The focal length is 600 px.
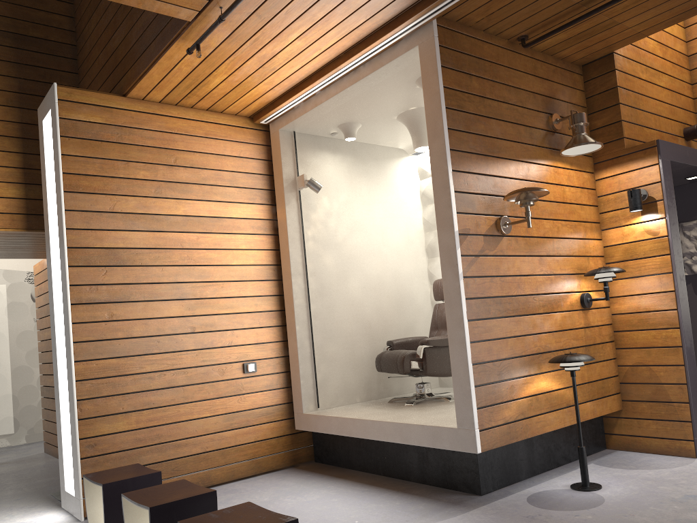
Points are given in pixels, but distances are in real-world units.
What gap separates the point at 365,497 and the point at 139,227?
102 inches

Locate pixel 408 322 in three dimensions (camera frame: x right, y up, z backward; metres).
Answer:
(0.59, -0.30, -5.94)

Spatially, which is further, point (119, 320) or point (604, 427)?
point (604, 427)

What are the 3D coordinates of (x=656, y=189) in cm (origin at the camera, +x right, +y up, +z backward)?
(226, 75, -443)

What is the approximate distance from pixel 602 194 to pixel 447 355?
1768 millimetres

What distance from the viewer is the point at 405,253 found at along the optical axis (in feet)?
19.8

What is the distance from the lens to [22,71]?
17.3 ft

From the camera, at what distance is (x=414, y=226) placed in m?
6.14

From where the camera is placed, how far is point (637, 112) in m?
4.78

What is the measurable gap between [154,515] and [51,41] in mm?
4611

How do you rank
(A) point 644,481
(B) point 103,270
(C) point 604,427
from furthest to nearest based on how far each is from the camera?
(C) point 604,427 > (B) point 103,270 > (A) point 644,481

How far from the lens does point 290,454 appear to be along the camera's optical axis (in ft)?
17.0

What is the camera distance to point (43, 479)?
5.64 m

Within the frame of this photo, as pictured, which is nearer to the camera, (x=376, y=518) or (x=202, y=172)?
(x=376, y=518)

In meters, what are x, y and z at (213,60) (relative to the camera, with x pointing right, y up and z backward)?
(-0.93, 1.59, -4.15)

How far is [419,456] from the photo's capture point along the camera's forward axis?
428cm

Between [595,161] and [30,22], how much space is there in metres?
5.02

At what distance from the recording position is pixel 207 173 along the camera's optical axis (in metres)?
4.97

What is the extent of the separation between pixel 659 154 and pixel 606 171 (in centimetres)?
41

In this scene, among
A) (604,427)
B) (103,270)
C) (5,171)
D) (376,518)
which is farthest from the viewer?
(5,171)

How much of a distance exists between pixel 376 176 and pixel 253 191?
1302 millimetres

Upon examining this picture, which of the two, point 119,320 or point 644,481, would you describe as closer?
point 644,481

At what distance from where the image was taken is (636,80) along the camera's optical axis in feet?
15.8
